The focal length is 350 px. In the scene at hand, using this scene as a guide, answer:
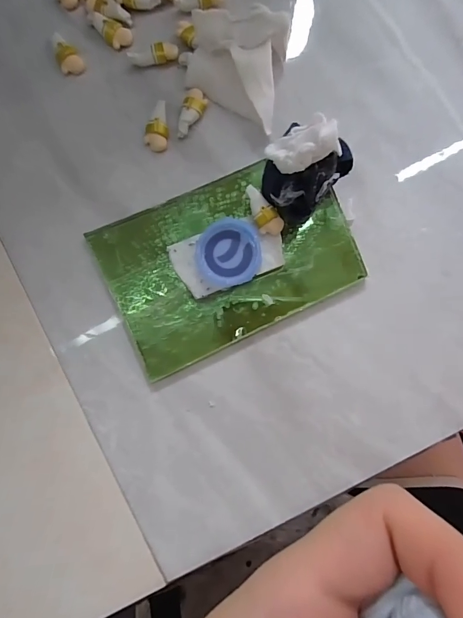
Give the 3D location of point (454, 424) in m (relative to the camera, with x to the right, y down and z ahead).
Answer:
(0.094, 0.048, 0.148)

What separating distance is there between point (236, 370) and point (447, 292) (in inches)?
3.76

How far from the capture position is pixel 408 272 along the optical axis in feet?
0.496

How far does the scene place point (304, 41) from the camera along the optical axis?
0.515 feet

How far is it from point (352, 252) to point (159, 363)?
0.307 feet

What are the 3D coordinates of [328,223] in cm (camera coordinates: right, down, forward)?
(4.1, -3.6, 14.9)

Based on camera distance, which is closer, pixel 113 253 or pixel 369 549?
pixel 369 549

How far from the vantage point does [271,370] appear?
15.1 cm

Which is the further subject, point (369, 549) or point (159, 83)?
point (159, 83)

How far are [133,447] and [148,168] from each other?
4.80 inches

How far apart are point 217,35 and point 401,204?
0.105 m

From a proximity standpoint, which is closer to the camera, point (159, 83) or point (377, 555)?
point (377, 555)

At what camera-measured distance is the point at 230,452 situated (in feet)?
0.488

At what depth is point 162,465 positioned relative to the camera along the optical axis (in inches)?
5.92

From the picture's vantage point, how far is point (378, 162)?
6.14 inches

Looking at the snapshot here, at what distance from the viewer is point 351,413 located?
0.149 meters

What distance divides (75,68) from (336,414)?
0.624 ft

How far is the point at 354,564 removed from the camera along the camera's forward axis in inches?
3.55

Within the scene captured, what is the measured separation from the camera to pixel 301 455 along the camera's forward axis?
5.86 inches

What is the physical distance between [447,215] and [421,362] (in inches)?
2.51

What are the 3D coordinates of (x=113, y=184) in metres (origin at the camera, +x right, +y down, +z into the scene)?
(-0.053, -0.056, 0.158)
